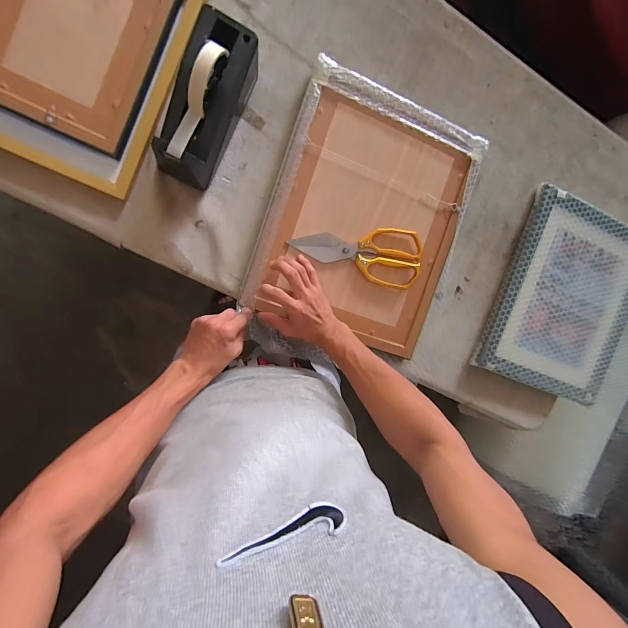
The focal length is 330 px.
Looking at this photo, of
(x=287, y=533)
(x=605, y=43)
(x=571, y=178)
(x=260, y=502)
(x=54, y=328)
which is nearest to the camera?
(x=287, y=533)

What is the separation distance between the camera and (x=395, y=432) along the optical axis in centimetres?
41.5

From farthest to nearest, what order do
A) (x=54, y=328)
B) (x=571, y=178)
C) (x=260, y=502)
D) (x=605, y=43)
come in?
(x=54, y=328) → (x=605, y=43) → (x=571, y=178) → (x=260, y=502)

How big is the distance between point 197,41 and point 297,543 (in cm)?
55.0

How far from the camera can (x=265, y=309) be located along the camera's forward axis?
1.754 feet

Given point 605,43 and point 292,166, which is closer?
point 292,166

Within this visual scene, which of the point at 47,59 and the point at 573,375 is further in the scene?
the point at 573,375

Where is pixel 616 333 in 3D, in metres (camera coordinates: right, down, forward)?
(0.628, 0.040, 0.685)

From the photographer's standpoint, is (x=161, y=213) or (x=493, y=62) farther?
(x=493, y=62)

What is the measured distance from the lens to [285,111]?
0.534 meters

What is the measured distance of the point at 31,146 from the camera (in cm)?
46.5

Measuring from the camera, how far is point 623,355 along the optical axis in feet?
2.794

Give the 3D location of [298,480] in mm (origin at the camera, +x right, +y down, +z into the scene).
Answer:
(-12, 135, 266)

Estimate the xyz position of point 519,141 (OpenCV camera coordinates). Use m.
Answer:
(0.382, -0.321, 0.612)

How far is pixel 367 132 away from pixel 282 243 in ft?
0.762

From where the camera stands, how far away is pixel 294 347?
56.3cm

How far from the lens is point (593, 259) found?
0.653 metres

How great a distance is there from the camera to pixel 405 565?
18.1 cm

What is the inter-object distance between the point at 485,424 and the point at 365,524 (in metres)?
0.837

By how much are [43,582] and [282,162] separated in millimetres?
538

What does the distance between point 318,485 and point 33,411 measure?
1.979m

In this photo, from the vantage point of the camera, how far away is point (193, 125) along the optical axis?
0.435 m

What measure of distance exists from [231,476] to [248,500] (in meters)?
0.025
